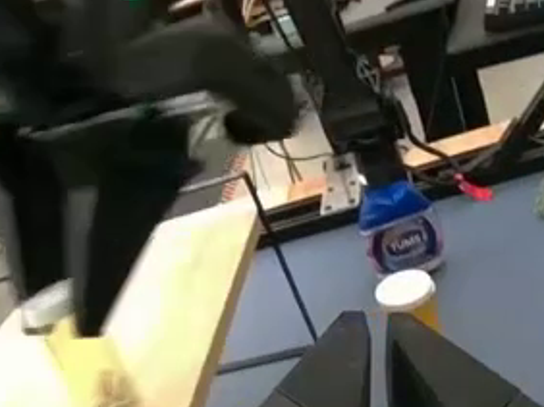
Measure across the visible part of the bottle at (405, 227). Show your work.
Physical span ≈ 6.9 cm
Endpoints: (365, 236), (436, 221)
Apparent span = √((436 − 365)² + (236 − 221)²) = 73 px
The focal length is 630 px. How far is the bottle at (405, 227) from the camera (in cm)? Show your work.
Distance = focal length × physical span / apparent span = 630 × 6.9 / 73 = 59.5 cm
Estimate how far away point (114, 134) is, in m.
0.228
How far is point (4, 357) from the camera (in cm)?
42.0
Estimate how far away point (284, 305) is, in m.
0.638
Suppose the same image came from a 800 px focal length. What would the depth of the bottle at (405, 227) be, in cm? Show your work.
Distance = focal length × physical span / apparent span = 800 × 6.9 / 73 = 75.6 cm
